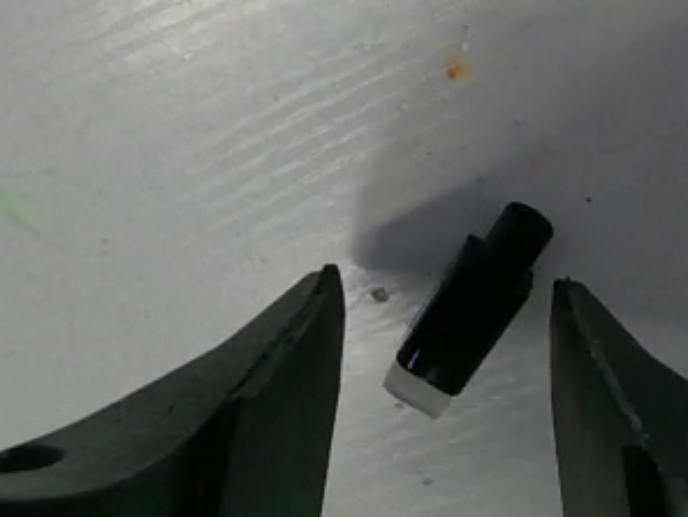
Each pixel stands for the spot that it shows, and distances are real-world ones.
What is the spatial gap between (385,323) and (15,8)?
84 mm

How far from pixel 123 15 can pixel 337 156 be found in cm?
4.3

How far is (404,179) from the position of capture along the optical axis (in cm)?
15.4

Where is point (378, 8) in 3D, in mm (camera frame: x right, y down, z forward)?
(6, -40, 143)

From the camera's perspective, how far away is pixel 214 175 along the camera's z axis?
0.164 metres

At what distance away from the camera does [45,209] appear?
17.7 centimetres

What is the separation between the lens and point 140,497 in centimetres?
6.6

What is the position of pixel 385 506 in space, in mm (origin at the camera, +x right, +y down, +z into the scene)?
(9, 49, 184)

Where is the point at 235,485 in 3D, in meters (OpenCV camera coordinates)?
(-0.010, 0.021, 0.087)

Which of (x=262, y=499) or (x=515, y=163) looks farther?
(x=515, y=163)

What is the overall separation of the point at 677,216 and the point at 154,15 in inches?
3.67

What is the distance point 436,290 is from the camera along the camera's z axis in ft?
0.520

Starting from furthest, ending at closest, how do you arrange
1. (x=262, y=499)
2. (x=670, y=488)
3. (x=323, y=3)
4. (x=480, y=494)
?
1. (x=480, y=494)
2. (x=323, y=3)
3. (x=262, y=499)
4. (x=670, y=488)

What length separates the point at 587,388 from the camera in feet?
0.314

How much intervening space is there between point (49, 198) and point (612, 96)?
104 millimetres

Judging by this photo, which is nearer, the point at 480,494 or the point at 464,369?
the point at 464,369

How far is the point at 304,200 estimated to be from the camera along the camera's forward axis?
16.1cm

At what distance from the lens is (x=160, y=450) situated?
0.081 meters

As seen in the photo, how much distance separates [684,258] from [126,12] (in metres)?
0.102

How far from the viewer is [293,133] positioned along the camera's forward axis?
156mm

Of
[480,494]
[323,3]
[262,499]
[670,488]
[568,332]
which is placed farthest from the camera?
[480,494]

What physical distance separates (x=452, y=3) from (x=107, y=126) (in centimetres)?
6.6

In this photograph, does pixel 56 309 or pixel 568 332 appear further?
pixel 56 309
